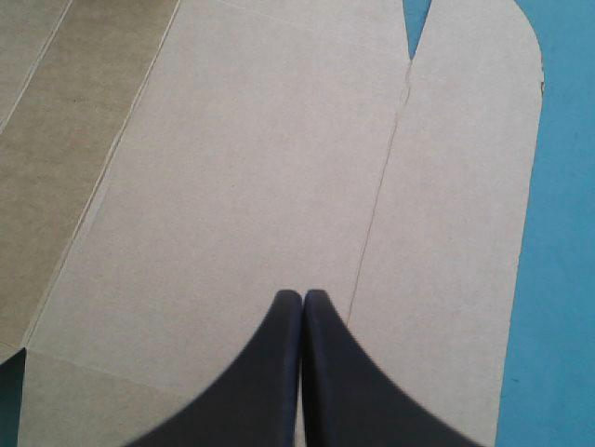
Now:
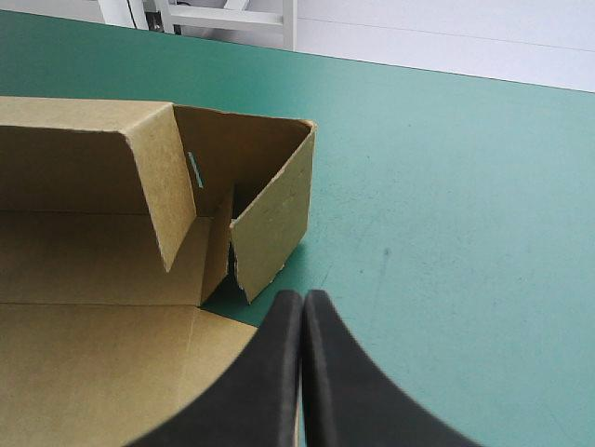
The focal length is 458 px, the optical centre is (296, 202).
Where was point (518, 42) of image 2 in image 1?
out of view
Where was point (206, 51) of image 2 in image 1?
out of view
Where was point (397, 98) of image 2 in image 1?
out of view
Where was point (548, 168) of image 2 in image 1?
out of view
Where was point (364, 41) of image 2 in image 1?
out of view
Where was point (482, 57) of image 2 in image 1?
out of view
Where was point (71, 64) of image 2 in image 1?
out of view
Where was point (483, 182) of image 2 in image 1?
out of view
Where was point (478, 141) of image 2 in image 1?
out of view
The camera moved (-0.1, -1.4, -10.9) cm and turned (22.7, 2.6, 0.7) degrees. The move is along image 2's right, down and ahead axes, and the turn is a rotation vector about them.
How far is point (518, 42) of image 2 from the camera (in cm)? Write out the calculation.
Match in image 1: out of view, so can't triangulate
Estimated depth ~ 124.1 cm
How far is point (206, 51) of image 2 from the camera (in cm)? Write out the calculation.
Match in image 1: out of view, so can't triangulate
Estimated depth ~ 73.2 cm
